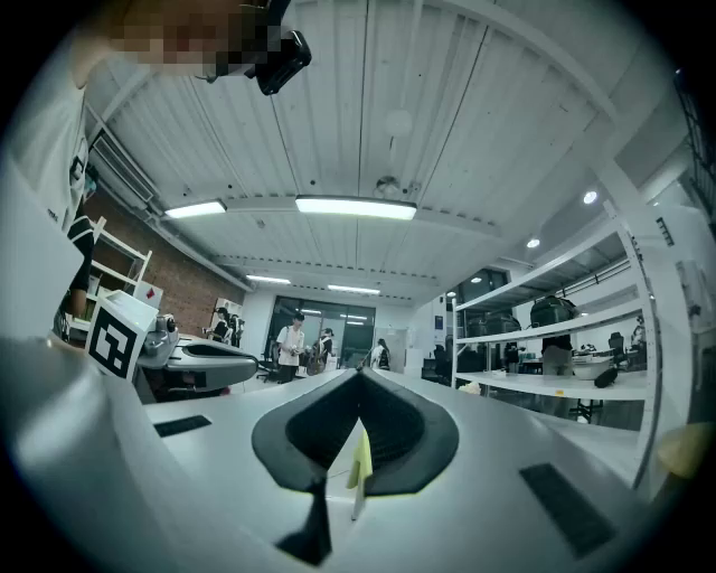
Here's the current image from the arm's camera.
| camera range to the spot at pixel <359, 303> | 209.3 inches |
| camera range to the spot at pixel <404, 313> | 206.1 inches |
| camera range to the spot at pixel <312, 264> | 147.3 inches |
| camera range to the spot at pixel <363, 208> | 60.6 inches |
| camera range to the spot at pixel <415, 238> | 97.3 inches |
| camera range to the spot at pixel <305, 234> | 105.7 inches |
